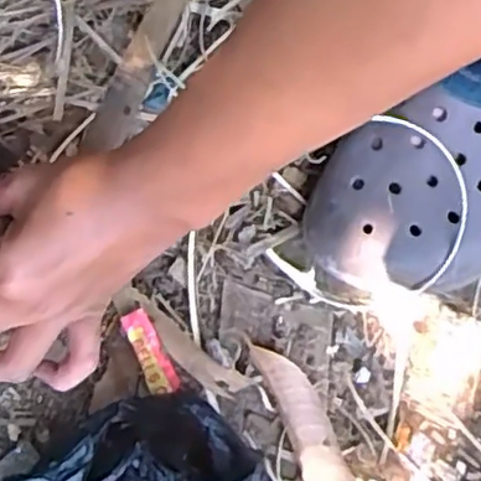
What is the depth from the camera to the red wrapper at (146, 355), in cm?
43.3
